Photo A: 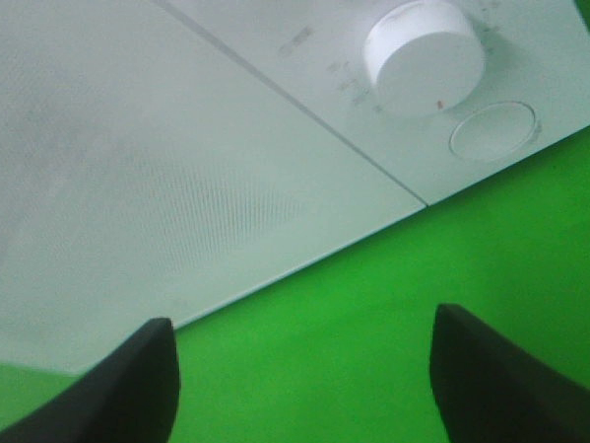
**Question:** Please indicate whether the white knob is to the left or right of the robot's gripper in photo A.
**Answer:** Right.

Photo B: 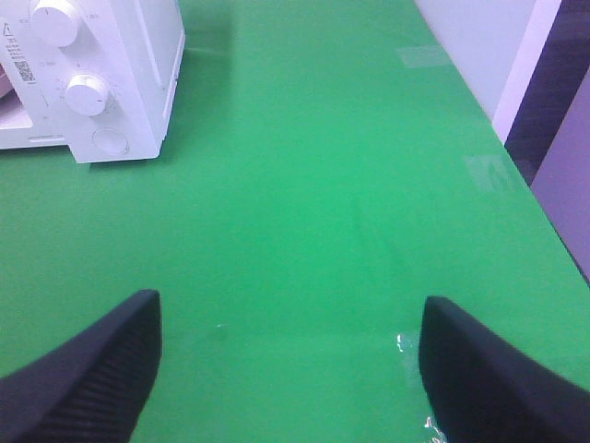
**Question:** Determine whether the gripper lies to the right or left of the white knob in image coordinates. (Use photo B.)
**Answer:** Right.

